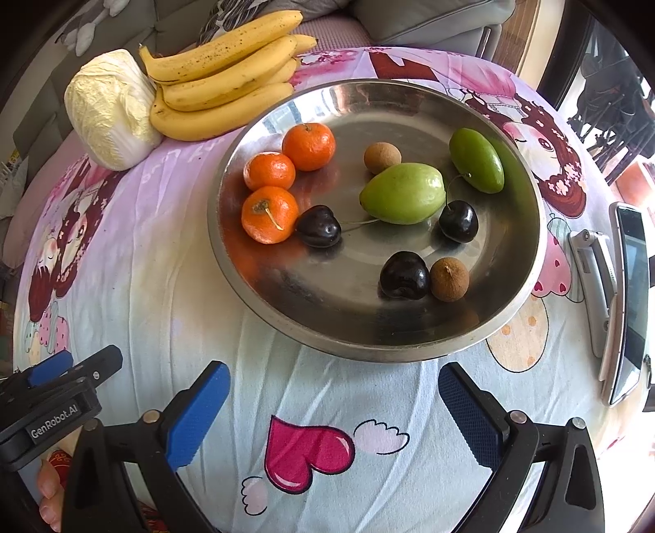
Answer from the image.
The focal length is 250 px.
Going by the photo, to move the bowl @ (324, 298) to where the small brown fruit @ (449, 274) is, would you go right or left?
right
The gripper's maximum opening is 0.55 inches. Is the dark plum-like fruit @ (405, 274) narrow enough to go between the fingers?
no
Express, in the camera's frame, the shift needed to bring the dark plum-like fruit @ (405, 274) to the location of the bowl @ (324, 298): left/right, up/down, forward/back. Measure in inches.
1.8 inches to the left, then 0.5 inches down, then 0.7 inches forward
